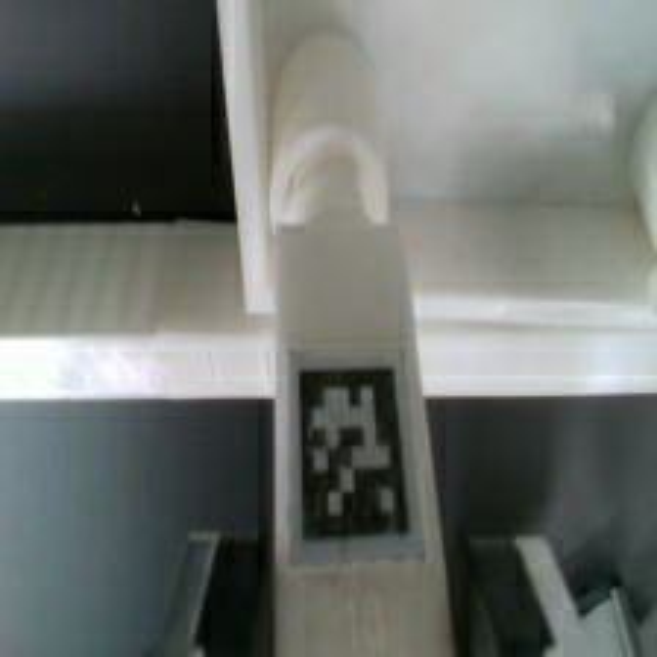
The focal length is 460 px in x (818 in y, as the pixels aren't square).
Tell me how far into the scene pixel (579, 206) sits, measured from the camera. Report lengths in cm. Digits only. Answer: 16.6
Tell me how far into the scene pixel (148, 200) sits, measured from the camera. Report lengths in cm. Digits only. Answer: 16.8
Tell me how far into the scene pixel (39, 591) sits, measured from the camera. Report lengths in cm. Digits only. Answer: 32.1
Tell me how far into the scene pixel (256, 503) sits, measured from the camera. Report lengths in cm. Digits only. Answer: 26.7
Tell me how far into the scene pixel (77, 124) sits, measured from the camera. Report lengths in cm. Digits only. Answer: 15.4
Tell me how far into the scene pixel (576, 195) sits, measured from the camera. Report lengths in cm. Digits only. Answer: 16.4
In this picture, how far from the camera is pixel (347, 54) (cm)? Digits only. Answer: 13.7
